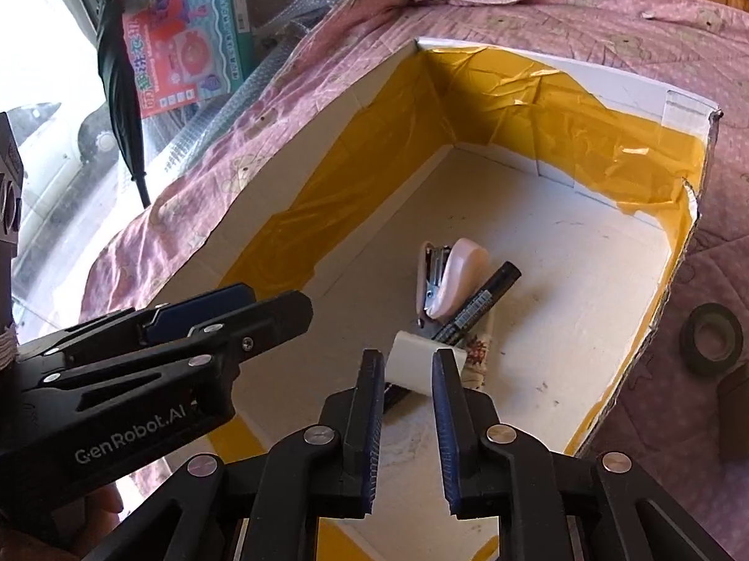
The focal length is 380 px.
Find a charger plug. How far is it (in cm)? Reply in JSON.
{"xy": [414, 362], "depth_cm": 21.3}
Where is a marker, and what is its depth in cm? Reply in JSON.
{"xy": [478, 308], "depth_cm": 23.4}
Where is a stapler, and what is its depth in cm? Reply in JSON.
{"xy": [456, 282], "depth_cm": 24.2}
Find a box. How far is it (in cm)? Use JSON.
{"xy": [610, 83], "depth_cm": 18.3}
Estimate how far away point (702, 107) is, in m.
0.143
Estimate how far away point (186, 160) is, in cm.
53.4
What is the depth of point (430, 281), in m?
0.259
